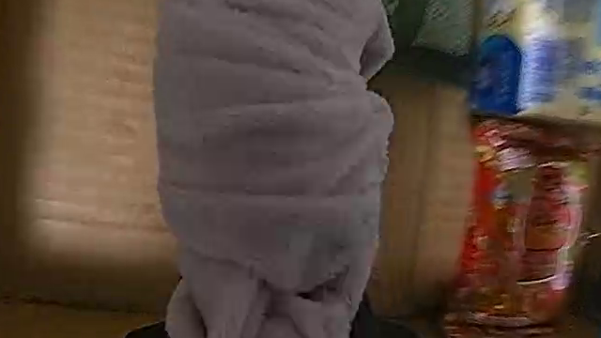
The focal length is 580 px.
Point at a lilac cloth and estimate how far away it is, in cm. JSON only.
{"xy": [273, 34], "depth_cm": 9.1}
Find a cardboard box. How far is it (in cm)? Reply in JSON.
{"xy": [13, 237], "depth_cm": 21.8}
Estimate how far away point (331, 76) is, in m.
0.091
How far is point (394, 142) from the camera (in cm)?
25.7
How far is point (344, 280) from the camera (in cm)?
8.9
